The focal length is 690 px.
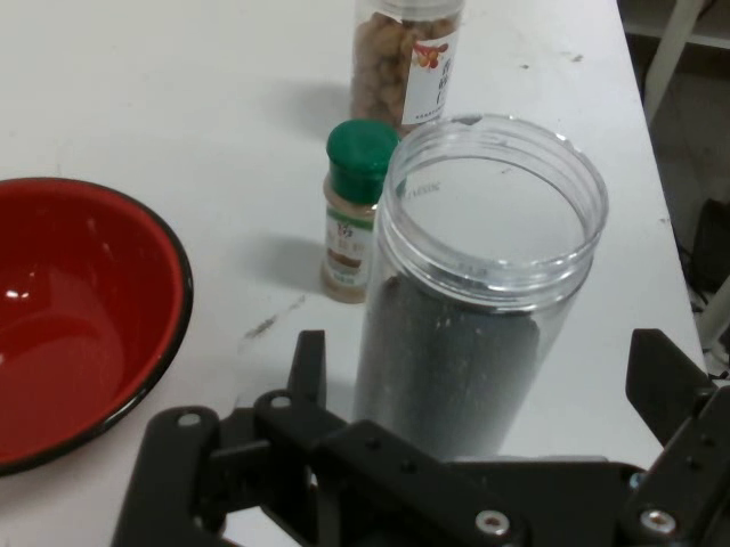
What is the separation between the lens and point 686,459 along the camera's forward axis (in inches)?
4.29

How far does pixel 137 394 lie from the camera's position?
27.1cm

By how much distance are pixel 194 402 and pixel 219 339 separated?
39 millimetres

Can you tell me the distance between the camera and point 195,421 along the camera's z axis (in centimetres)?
12.7

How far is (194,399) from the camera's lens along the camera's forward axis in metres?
0.340

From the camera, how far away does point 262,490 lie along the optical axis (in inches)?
5.24

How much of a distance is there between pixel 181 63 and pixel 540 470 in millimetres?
471

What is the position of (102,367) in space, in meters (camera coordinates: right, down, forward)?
(-0.130, 0.047, 0.341)

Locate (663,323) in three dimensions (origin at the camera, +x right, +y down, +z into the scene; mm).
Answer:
(167, 29, 390)

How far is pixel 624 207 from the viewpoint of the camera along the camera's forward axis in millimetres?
449

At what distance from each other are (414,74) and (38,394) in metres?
0.267

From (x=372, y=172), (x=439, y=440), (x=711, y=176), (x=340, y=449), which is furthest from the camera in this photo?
(x=711, y=176)

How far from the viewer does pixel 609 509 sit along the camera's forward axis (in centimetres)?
10.5

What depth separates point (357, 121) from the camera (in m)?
0.324

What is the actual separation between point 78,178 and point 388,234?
0.309 metres

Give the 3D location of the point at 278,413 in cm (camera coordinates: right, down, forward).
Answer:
(-1.7, 2.7, 13.3)

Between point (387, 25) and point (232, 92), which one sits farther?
point (232, 92)

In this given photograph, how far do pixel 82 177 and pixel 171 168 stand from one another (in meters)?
0.053

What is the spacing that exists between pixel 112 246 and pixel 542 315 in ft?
0.774

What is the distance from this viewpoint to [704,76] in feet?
4.935

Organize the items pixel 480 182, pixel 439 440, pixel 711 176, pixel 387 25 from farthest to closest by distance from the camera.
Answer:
1. pixel 711 176
2. pixel 387 25
3. pixel 439 440
4. pixel 480 182

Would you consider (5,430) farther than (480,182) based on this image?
Yes

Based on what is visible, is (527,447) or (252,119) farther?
(252,119)
